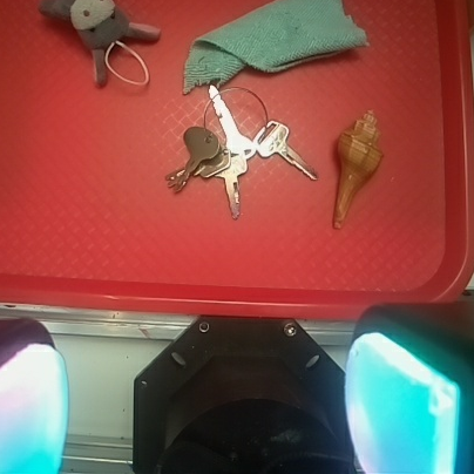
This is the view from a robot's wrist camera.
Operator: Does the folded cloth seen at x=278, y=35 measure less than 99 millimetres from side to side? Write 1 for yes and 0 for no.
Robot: 1
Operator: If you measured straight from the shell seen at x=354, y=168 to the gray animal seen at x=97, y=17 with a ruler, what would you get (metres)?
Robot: The distance separating the shell seen at x=354, y=168 and the gray animal seen at x=97, y=17 is roughly 0.217 metres.
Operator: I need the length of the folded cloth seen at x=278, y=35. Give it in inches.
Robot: The overall length of the folded cloth seen at x=278, y=35 works out to 5.3 inches.
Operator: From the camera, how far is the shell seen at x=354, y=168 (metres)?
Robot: Looking through the camera, the shell seen at x=354, y=168 is about 0.287 metres away.
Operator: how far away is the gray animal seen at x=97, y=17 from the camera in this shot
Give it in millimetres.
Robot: The gray animal seen at x=97, y=17 appears at a camera distance of 269 millimetres.
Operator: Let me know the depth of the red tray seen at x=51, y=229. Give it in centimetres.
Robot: In camera coordinates, the red tray seen at x=51, y=229 has a depth of 29.9 centimetres.
